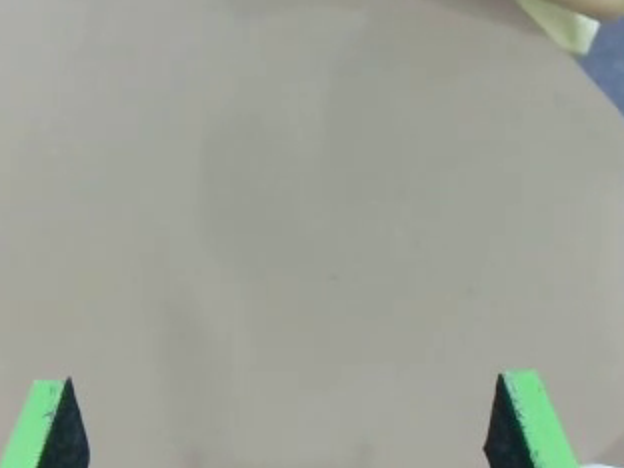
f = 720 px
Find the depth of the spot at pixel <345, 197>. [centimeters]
approximately 50.9 cm
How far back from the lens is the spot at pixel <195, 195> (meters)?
approximately 0.500 m
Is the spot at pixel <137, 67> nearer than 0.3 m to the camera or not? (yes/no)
no
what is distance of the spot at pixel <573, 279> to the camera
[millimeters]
approximately 499 mm
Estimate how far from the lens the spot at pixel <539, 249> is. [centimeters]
approximately 50.5 cm
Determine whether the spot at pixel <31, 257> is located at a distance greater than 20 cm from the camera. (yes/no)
yes
